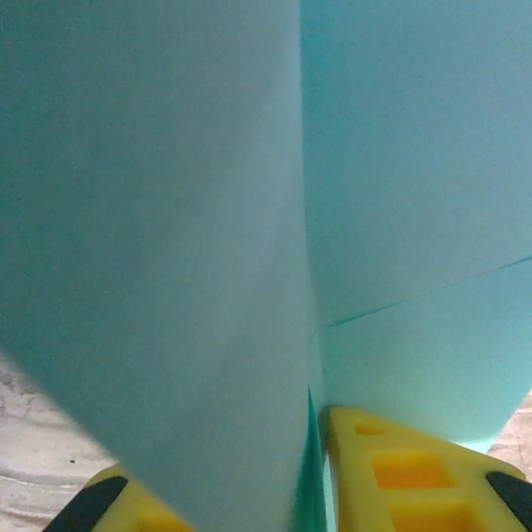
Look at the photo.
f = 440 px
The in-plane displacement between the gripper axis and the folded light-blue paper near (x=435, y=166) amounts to 0.02m to the right and 0.06m up.
